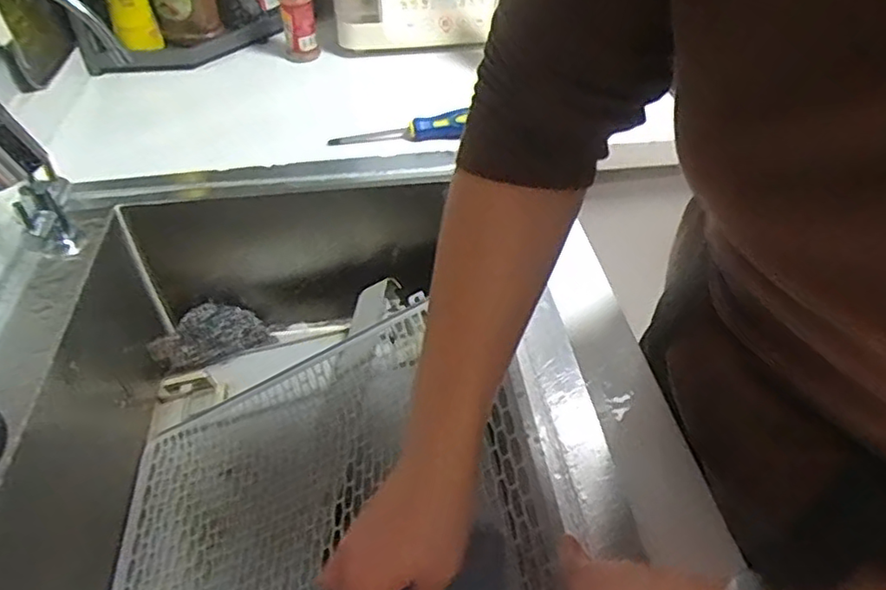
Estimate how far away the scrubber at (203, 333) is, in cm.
73.2
